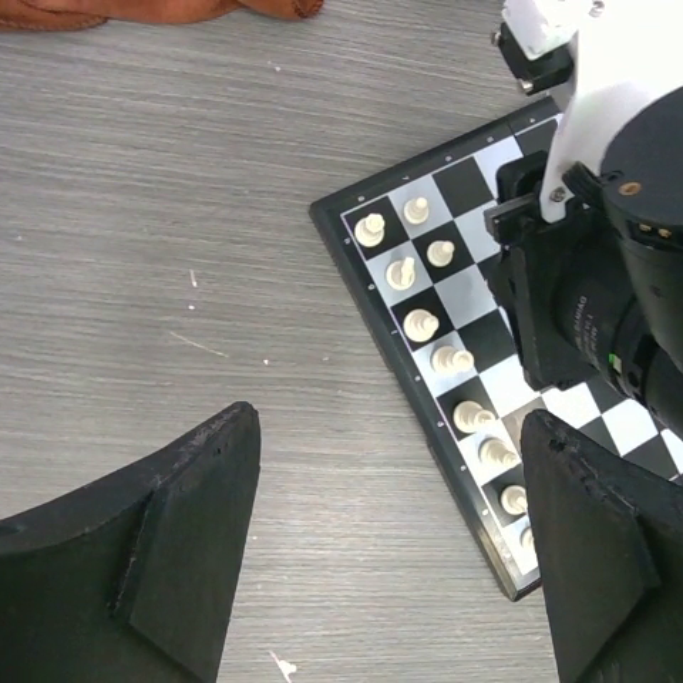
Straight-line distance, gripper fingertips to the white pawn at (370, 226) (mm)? approx. 230 mm
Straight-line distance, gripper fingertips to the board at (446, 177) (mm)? approx. 276 mm
